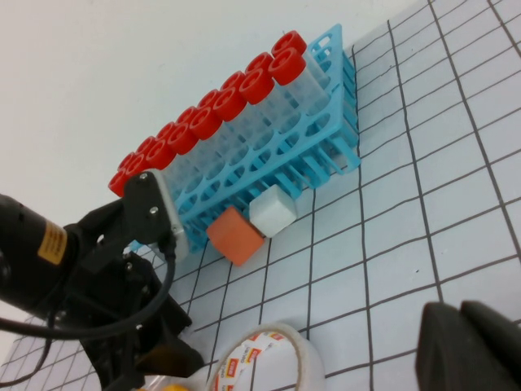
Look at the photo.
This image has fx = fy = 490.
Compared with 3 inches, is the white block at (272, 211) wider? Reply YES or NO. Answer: NO.
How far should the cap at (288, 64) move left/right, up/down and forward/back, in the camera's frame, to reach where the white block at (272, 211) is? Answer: Left by 0.5 inches / down by 4.8 inches / forward by 0.8 inches.
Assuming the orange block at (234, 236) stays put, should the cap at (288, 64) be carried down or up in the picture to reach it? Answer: Down.
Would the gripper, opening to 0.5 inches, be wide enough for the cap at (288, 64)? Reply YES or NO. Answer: NO.
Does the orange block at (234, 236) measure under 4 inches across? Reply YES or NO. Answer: YES.
